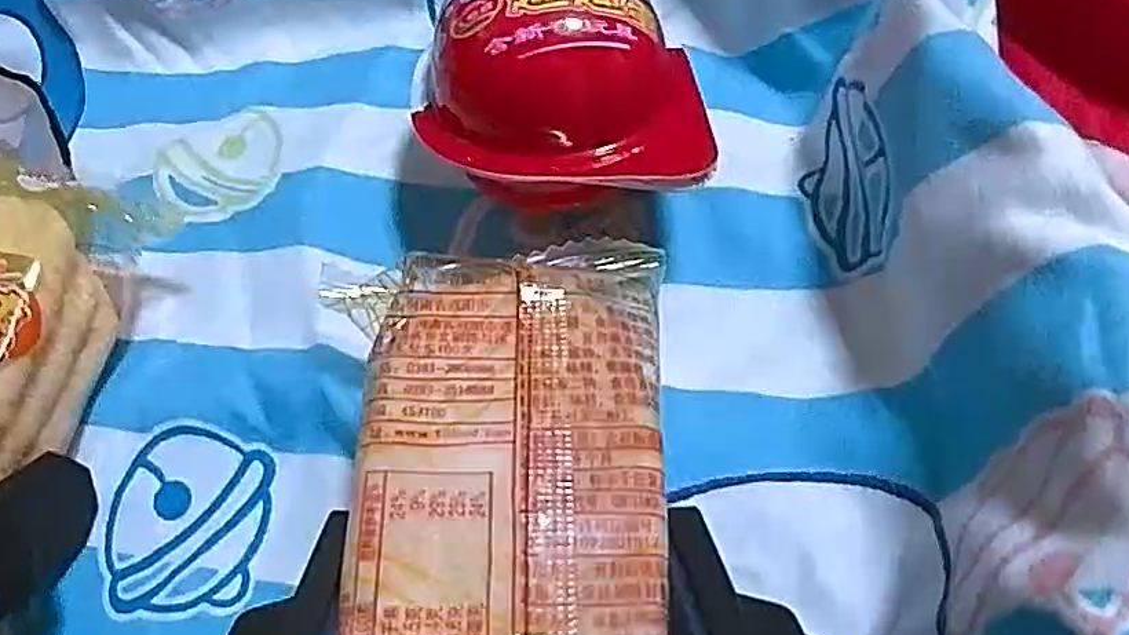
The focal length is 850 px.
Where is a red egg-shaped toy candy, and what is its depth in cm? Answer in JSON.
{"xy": [563, 98], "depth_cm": 13.9}
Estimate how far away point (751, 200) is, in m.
0.163
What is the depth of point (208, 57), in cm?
21.7
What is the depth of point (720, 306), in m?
0.151
